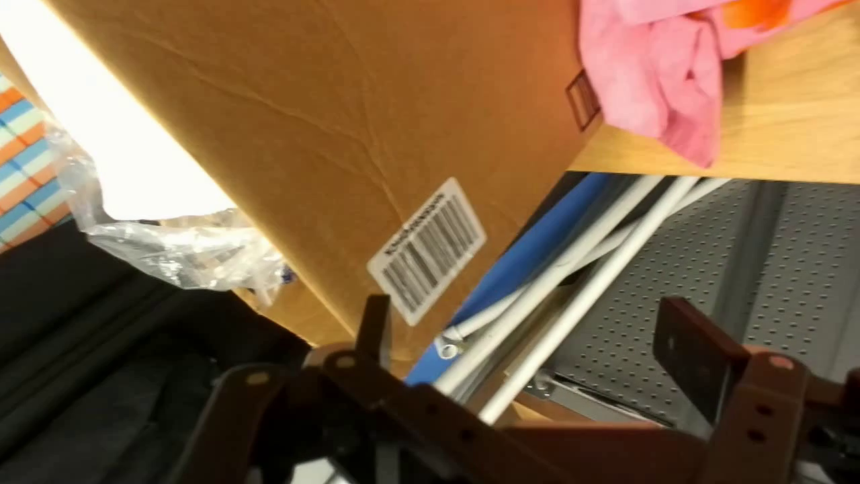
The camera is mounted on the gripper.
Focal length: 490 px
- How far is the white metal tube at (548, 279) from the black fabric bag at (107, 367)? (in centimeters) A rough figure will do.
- 62 cm
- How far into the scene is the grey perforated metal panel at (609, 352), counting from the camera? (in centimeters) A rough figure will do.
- 98 cm
